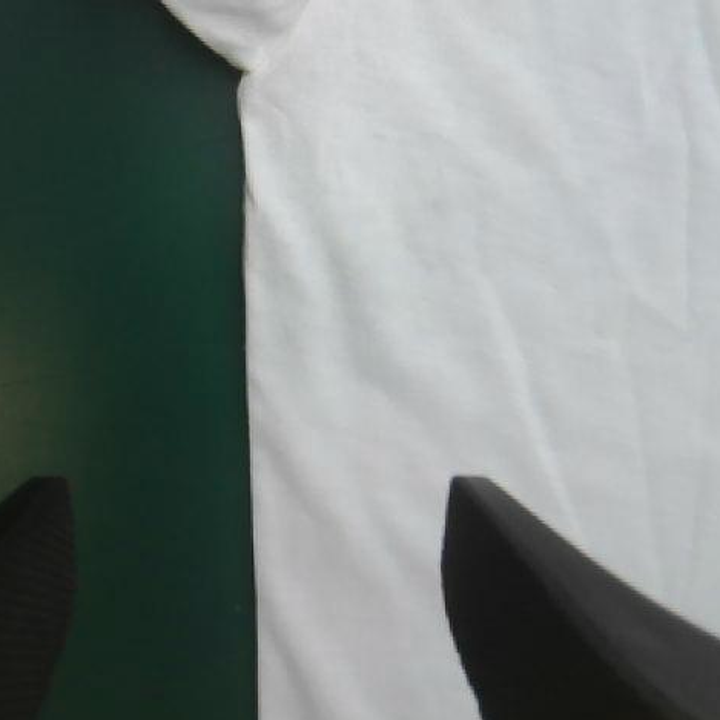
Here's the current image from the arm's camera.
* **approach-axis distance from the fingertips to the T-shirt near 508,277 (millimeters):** 104
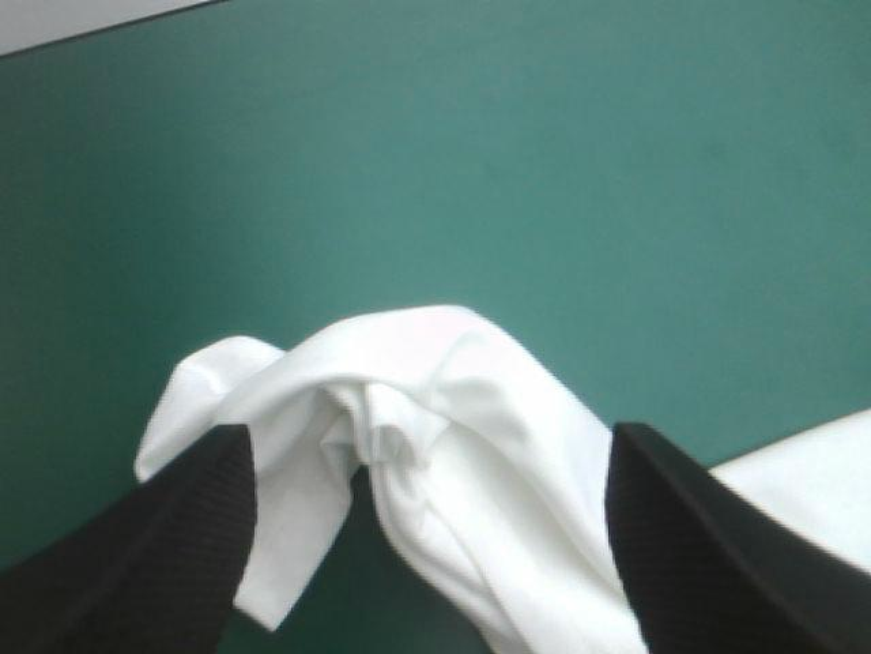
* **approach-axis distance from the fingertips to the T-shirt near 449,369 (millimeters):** 97
